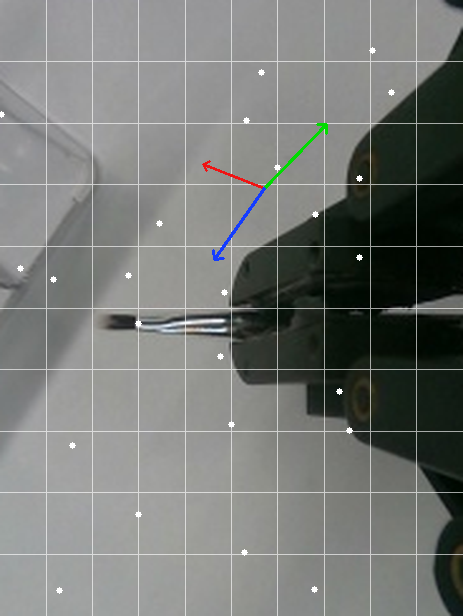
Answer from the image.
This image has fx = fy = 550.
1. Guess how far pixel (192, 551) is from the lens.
Depth: 5.9 inches.
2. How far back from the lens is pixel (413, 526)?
Estimated at 5.5 inches.
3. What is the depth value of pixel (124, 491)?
Approximately 6.1 inches.
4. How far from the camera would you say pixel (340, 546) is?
Roughly 5.6 inches from the viewpoint.
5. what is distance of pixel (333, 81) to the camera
I'd estimate 6.0 inches.
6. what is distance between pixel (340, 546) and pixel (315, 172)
Around 4.0 inches.
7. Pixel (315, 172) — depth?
It's about 6.0 inches away.
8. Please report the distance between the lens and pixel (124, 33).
Around 6.5 inches.
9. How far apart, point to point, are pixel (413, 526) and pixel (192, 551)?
It comes to 2.5 inches.
